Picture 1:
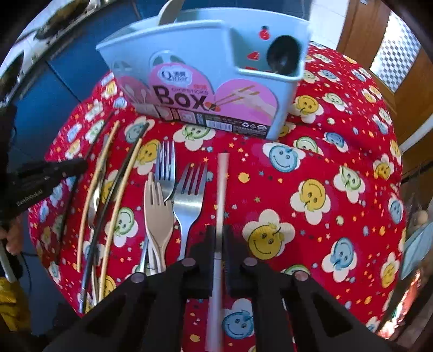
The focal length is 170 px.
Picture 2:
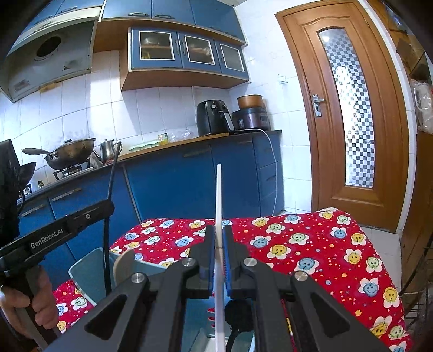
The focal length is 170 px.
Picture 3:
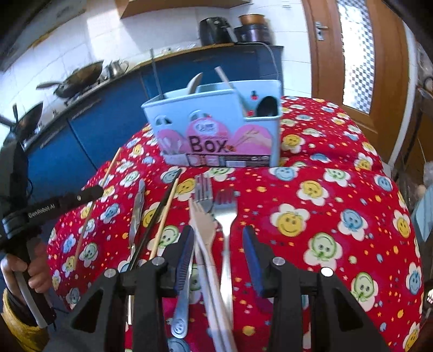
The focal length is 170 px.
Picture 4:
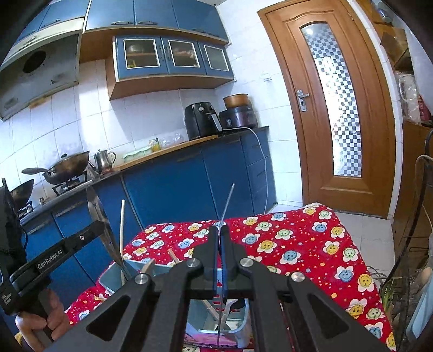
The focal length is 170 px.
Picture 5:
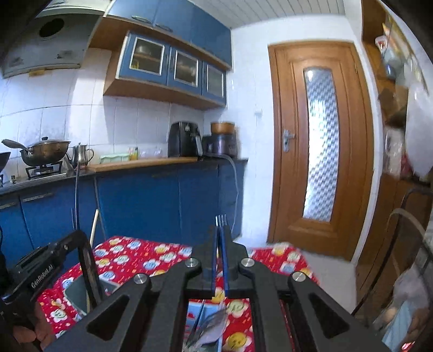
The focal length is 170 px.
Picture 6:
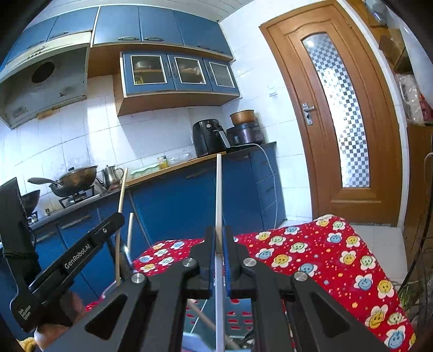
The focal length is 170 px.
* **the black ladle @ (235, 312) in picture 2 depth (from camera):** 10.3 centimetres
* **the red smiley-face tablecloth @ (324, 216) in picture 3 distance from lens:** 14.3 centimetres
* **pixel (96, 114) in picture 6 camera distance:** 89.9 centimetres
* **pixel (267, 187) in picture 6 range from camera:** 132.0 centimetres
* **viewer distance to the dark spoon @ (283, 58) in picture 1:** 10.0 centimetres
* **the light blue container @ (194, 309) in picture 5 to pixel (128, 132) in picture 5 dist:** 127.3 centimetres
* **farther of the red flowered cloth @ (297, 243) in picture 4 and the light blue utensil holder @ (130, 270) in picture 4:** the red flowered cloth
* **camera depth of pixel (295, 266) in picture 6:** 25.6 centimetres
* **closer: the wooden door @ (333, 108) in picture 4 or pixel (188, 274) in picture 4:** pixel (188, 274) in picture 4
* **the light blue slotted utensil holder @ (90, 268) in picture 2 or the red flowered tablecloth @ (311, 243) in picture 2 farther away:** the red flowered tablecloth
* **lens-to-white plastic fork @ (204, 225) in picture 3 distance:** 16.4 centimetres
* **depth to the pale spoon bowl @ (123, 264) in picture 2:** 11.4 centimetres
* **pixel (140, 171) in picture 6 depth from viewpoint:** 103.9 centimetres
